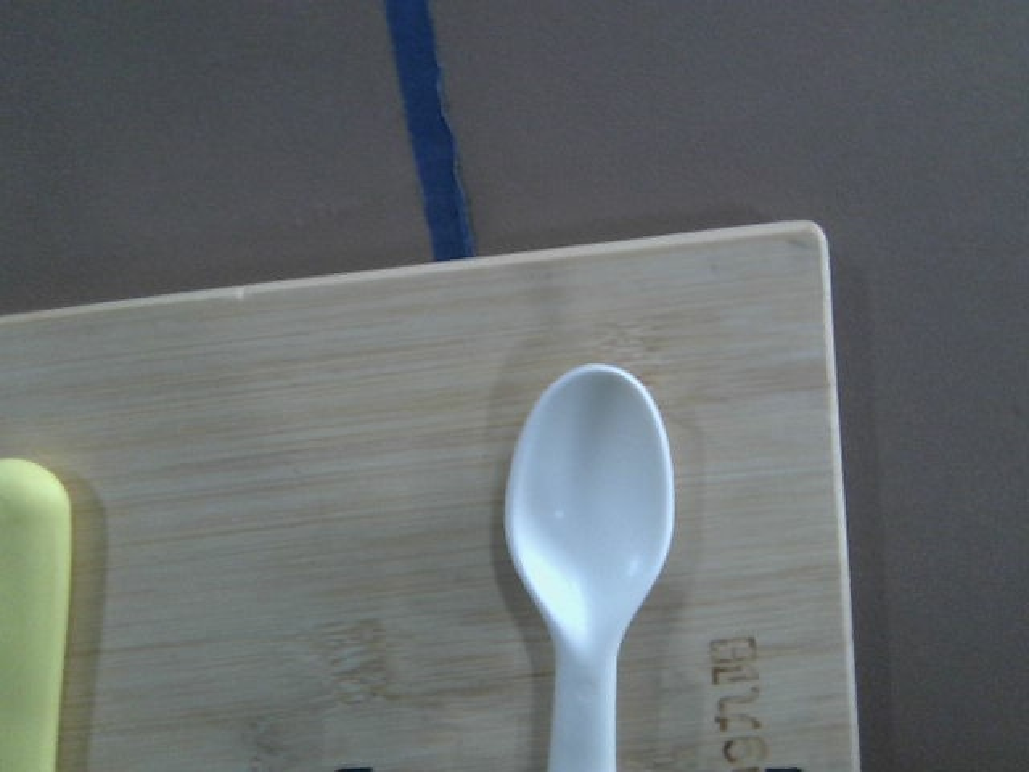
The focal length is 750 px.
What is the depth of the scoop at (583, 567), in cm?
14.7
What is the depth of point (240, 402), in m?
0.154
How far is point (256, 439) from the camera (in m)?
0.155
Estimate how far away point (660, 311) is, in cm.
15.2
